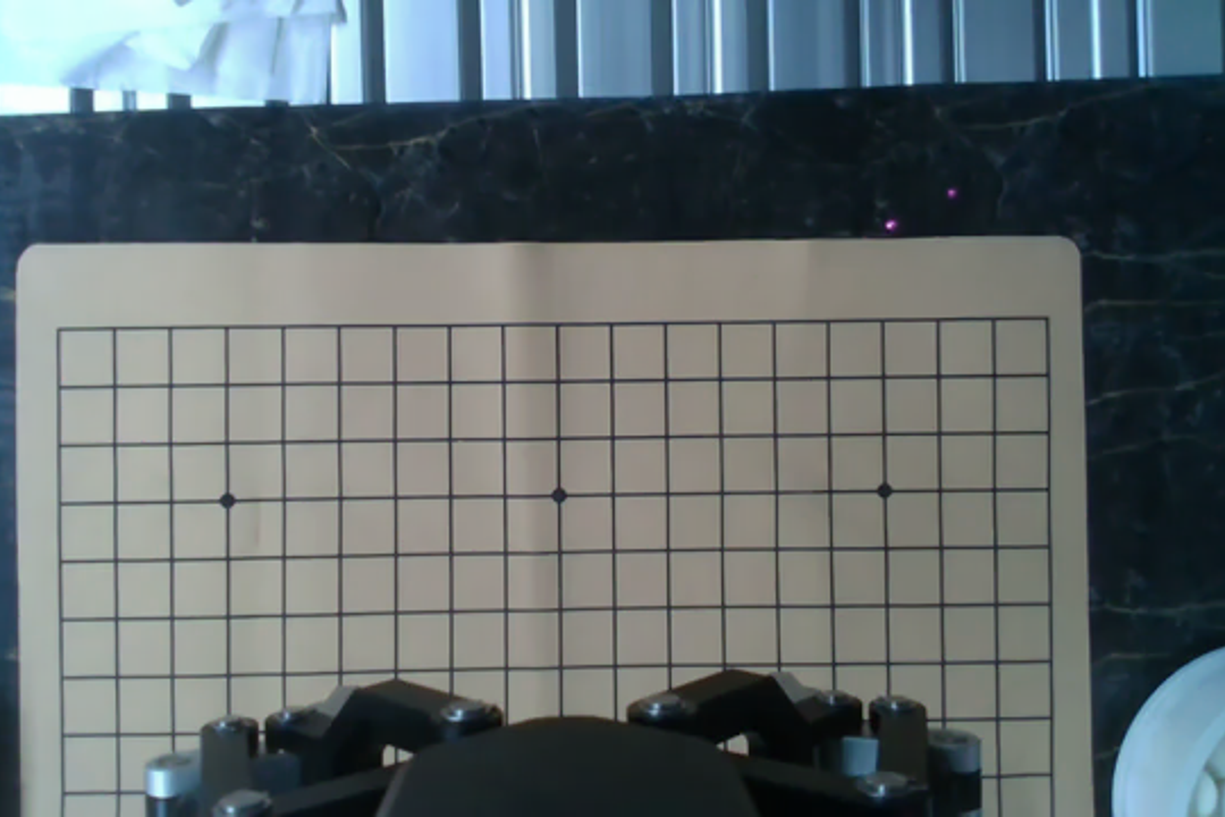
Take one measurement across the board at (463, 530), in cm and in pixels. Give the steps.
Physical size: about 43.8 cm
Edges: (21, 534), (1083, 526)
Apparent size = sqrt((1083 - 21)^2 + (534 - 526)^2) = 1062 px
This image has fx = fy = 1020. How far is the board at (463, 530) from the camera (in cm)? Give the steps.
Depth = focal length * physical size / apparent size = 1020 * 43.8 / 1062 = 42.1 cm
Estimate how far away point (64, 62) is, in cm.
42.3
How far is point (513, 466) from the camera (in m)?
0.42
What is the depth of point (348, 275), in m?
0.42
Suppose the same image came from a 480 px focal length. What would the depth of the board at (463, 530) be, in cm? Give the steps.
Depth = focal length * physical size / apparent size = 480 * 43.8 / 1062 = 19.8 cm
